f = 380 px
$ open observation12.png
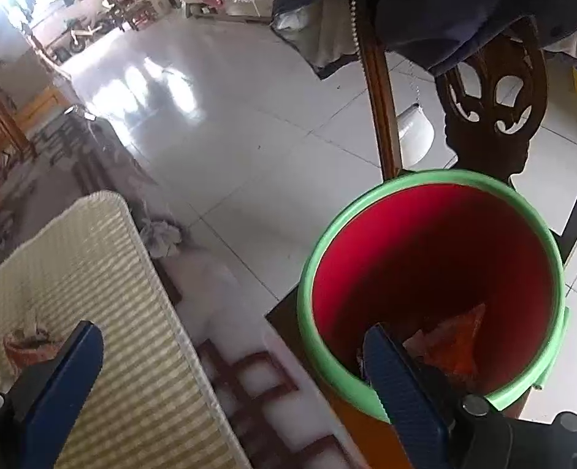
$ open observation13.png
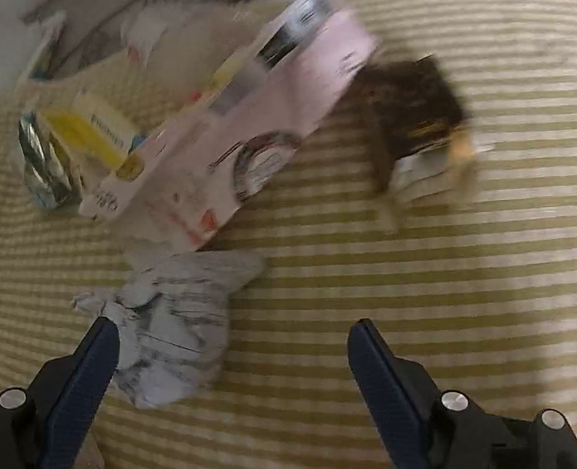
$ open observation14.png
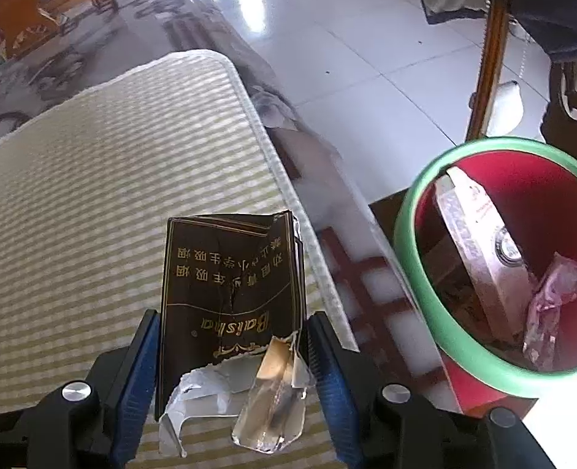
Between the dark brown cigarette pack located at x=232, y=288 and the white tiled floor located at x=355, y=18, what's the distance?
about 2.030 m
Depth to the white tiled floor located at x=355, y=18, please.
about 1.741 m
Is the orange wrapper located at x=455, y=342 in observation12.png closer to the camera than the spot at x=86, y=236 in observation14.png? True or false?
false
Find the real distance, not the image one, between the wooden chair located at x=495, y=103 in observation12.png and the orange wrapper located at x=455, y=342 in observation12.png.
about 0.308 m
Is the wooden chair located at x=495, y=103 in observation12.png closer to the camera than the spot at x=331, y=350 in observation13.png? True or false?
false
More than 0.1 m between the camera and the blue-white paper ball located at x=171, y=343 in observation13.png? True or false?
true
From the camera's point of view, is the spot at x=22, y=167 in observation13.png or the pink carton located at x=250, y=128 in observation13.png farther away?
the spot at x=22, y=167 in observation13.png
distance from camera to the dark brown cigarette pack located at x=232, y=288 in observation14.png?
about 0.115 m
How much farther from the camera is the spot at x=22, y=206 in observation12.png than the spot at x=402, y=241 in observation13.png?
0.319 m
